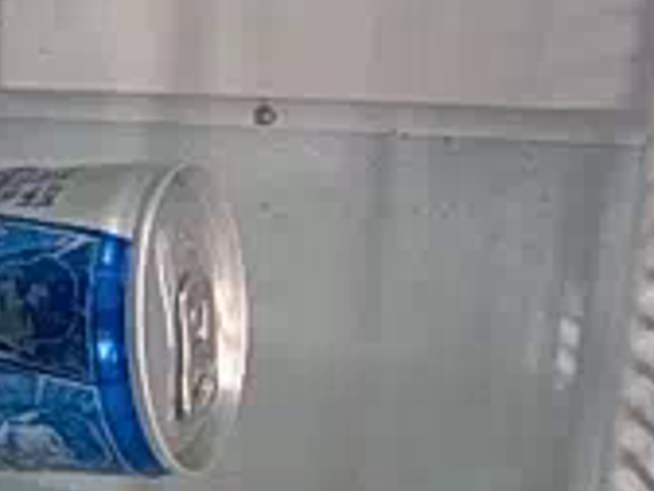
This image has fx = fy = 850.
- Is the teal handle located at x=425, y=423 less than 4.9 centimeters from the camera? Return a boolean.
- There isn't a teal handle in this view.
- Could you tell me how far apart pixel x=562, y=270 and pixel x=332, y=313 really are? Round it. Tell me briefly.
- ~9 centimeters
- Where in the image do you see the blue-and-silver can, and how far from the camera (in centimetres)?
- x=13, y=321, 12 centimeters
